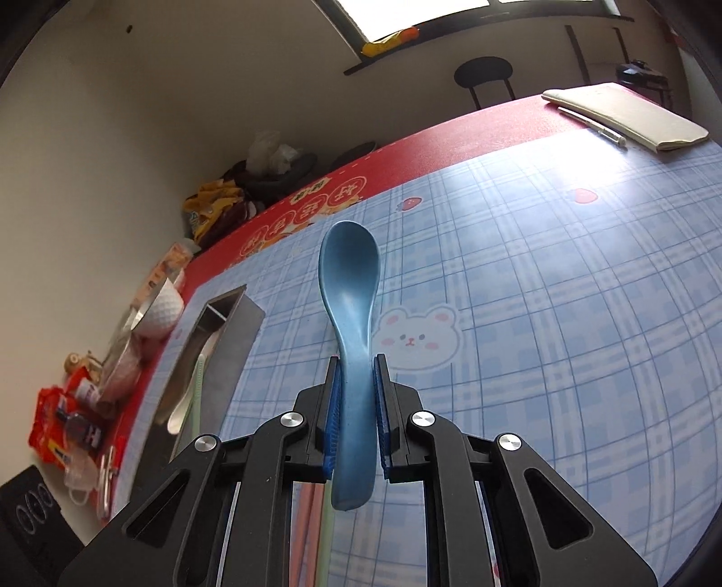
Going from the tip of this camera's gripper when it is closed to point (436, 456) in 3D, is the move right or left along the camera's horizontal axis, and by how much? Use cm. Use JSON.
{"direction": "right", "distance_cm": 1.9}

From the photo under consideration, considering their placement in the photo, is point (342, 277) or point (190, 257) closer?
point (342, 277)

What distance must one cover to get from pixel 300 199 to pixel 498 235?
1.361ft

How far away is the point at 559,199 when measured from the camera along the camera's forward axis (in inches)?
6.80

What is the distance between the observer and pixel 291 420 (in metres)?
0.08

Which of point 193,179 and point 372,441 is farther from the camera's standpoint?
point 193,179

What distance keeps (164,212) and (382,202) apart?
3.265ft

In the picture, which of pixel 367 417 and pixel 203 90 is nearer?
pixel 367 417

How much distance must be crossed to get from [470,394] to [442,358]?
0.03 m

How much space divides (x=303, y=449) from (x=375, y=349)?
0.12 m

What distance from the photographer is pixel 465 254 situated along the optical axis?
19.7cm

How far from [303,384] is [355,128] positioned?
1.16m

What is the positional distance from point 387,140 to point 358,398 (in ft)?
3.95

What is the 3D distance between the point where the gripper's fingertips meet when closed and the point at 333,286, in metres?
0.05

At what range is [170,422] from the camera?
0.759 feet

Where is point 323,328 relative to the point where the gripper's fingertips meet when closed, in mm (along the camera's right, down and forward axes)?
(-28, -13, 101)

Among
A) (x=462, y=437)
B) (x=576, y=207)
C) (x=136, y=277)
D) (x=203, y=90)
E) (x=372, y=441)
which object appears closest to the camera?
(x=462, y=437)

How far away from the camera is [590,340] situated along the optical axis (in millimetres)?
107

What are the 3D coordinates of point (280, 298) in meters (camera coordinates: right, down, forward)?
(-0.083, -0.002, 0.302)

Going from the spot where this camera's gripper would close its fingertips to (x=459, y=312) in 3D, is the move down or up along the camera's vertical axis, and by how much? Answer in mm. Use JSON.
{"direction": "up", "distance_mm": 29}

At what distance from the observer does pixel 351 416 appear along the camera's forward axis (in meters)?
0.10

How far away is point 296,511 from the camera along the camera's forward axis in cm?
13.2

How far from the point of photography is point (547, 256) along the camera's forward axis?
6.02 inches

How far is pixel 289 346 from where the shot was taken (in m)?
0.24

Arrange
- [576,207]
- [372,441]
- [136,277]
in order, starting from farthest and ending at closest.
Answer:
[136,277] > [576,207] > [372,441]

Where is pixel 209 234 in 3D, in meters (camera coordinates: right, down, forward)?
(-0.486, -0.219, 0.818)

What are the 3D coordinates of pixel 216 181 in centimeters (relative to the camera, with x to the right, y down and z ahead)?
(-55.3, -46.9, 93.4)
